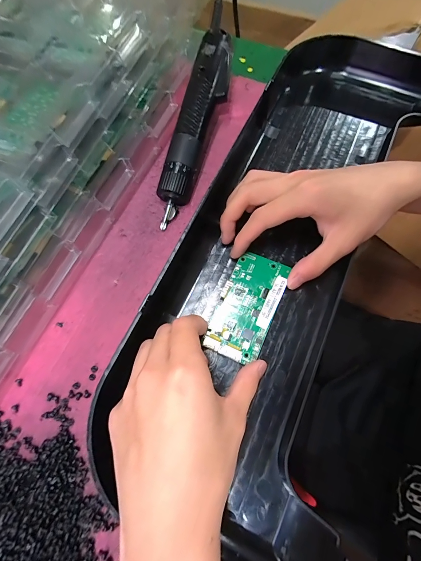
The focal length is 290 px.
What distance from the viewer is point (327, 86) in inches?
13.98

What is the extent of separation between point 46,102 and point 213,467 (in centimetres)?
33.1

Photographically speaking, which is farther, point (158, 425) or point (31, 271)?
point (31, 271)

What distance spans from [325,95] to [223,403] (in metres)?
0.375

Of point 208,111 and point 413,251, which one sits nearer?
point 208,111

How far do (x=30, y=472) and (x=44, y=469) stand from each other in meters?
0.013

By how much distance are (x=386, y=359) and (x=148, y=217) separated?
0.342m

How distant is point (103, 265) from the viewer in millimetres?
283

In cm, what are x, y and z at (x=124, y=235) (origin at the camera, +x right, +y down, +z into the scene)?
(-8.7, -4.5, 29.4)

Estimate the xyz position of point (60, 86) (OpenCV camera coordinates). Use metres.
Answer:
(-0.145, -0.188, 0.283)

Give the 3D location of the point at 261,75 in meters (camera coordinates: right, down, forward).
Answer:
(0.066, -0.268, 0.382)

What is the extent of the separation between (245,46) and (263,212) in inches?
12.06

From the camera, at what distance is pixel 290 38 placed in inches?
33.91

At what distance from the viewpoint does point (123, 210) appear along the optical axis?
0.308 m

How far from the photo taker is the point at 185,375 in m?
0.169

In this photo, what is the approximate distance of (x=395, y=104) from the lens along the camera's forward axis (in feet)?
1.131

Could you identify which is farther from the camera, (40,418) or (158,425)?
(40,418)

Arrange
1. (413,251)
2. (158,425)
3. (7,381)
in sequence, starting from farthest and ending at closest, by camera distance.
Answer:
(413,251), (7,381), (158,425)

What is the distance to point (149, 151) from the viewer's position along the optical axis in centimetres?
33.2

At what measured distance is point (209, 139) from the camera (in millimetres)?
329

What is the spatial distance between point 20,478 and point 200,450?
15.4 cm

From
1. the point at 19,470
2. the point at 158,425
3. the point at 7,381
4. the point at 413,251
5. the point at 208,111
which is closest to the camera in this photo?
the point at 158,425

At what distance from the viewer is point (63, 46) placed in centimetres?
28.9
